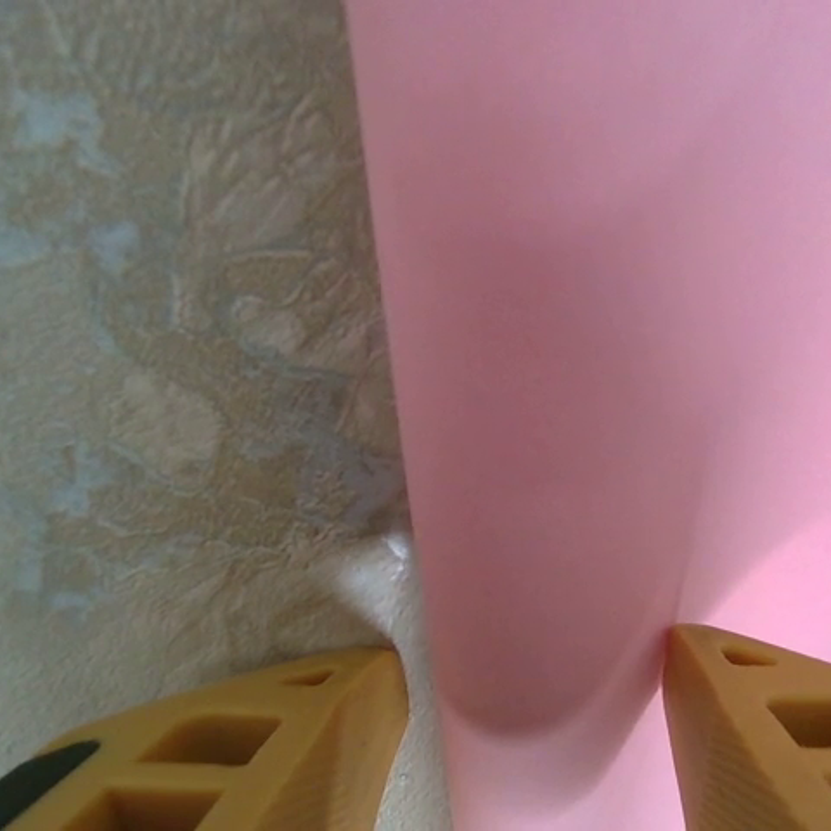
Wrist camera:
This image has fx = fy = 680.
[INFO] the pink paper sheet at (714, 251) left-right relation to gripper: right
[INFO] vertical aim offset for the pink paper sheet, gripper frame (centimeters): up: 6
